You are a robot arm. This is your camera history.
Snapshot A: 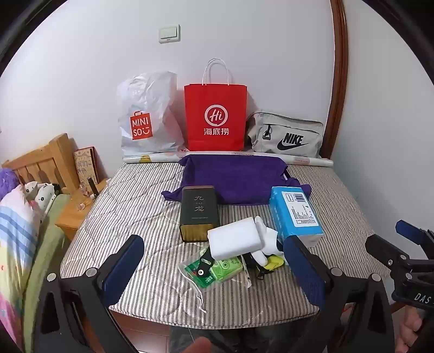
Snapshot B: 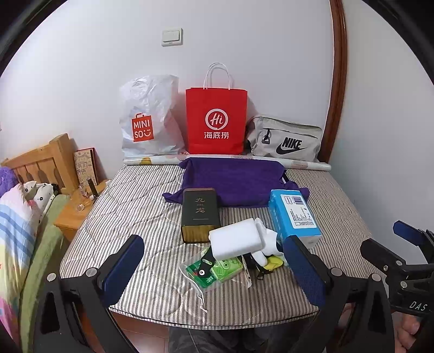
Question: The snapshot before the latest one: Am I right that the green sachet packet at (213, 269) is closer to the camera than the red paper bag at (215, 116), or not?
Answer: Yes

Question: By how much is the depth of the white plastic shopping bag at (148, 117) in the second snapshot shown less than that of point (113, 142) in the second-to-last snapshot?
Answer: 21.0 cm

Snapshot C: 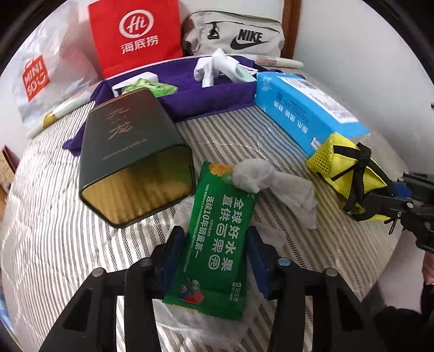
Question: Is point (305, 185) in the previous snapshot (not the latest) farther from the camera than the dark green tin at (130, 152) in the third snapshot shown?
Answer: Yes

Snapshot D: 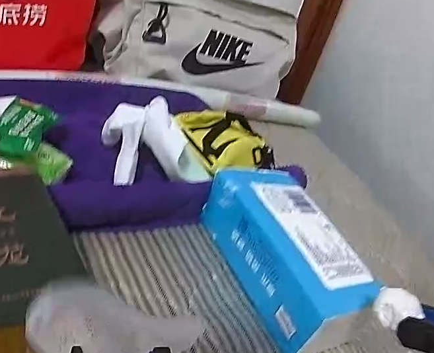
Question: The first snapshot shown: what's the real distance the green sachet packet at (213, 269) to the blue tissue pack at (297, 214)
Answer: Approximately 21.1 cm

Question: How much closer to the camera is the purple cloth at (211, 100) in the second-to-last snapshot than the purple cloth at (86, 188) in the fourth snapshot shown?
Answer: 8.6 cm

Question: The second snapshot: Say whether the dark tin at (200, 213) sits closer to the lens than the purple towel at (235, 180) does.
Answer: Yes

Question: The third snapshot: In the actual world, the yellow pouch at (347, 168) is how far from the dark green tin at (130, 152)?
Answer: Approximately 17.5 cm

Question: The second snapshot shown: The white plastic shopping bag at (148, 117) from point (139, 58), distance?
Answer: Approximately 32.6 cm

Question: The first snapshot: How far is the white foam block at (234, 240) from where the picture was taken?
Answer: Approximately 25.0 cm

